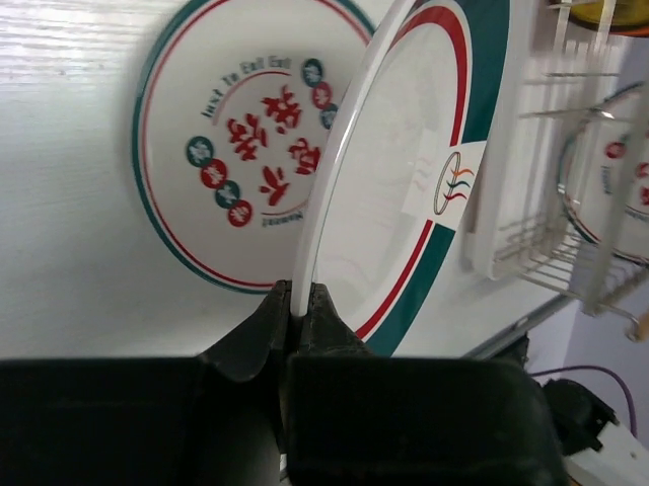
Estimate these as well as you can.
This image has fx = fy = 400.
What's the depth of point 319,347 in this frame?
0.085 m

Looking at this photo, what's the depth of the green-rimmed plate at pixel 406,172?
0.192 m

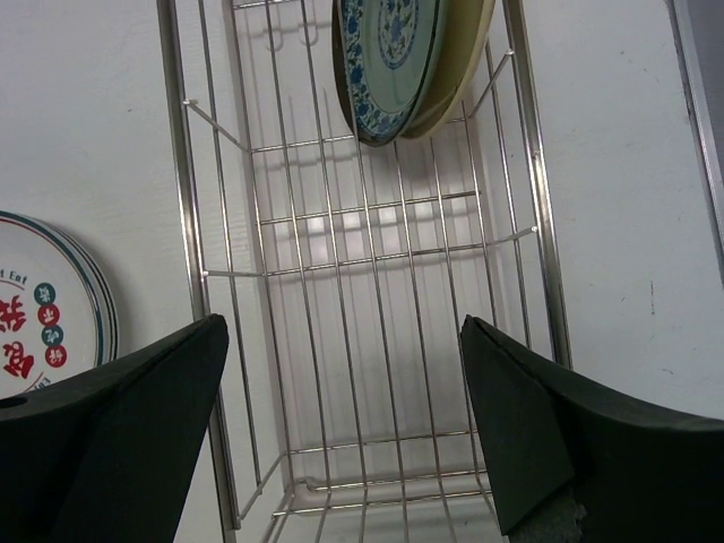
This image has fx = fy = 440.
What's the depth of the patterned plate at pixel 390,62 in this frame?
0.274 m

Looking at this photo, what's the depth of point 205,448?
0.359 m

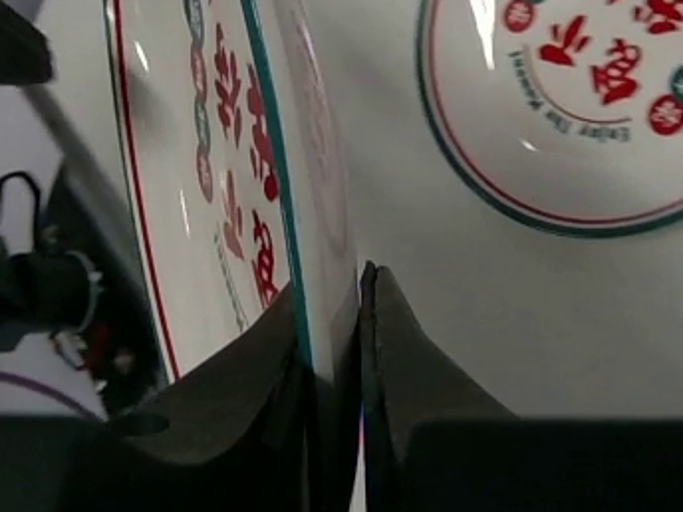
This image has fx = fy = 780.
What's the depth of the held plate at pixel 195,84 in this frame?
0.222 m

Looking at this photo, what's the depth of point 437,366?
0.094 m

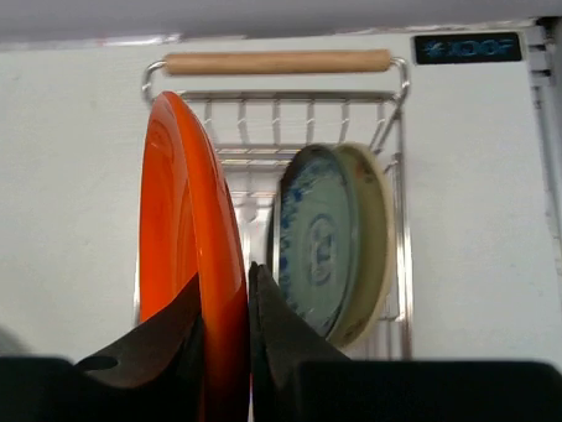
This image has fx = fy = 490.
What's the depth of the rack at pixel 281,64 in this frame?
0.312 m

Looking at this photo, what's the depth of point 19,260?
0.469 m

